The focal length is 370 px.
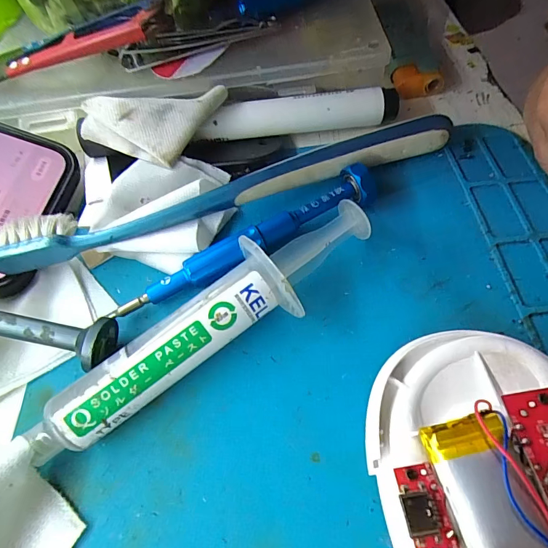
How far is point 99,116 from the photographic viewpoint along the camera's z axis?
0.484ft

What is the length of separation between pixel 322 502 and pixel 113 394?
64mm

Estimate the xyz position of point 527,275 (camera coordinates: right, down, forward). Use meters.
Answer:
(0.087, 0.001, 0.125)

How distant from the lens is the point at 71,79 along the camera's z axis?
0.519 ft

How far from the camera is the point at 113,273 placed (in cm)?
14.4

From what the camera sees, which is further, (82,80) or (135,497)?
(82,80)

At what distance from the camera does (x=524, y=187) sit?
143 millimetres

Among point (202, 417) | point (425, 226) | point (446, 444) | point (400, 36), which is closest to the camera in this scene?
point (446, 444)

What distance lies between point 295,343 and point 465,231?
0.077 metres

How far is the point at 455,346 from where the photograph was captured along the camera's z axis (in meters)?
0.107

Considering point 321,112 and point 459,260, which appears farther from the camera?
point 321,112

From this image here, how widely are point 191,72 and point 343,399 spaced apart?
0.145m

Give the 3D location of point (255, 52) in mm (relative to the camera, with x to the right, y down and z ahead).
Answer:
(-8, -100, 165)

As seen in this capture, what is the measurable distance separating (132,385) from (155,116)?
4.06 inches

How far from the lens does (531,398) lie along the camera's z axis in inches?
3.59

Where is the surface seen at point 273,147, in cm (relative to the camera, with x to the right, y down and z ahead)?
(0.0, -5.6, 16.3)

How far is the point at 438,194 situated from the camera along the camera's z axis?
147 mm

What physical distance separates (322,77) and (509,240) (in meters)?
0.100

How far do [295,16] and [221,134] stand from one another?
6.9cm

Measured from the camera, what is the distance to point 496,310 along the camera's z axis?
120 mm

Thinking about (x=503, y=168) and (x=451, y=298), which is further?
(x=503, y=168)

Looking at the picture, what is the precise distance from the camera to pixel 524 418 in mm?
89

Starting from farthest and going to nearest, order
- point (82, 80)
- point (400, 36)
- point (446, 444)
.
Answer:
1. point (400, 36)
2. point (82, 80)
3. point (446, 444)
